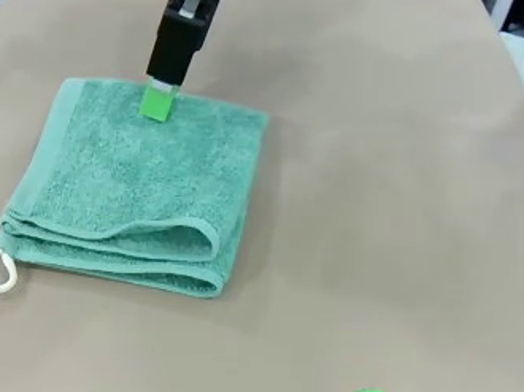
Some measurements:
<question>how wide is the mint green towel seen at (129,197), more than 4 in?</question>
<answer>Yep.</answer>
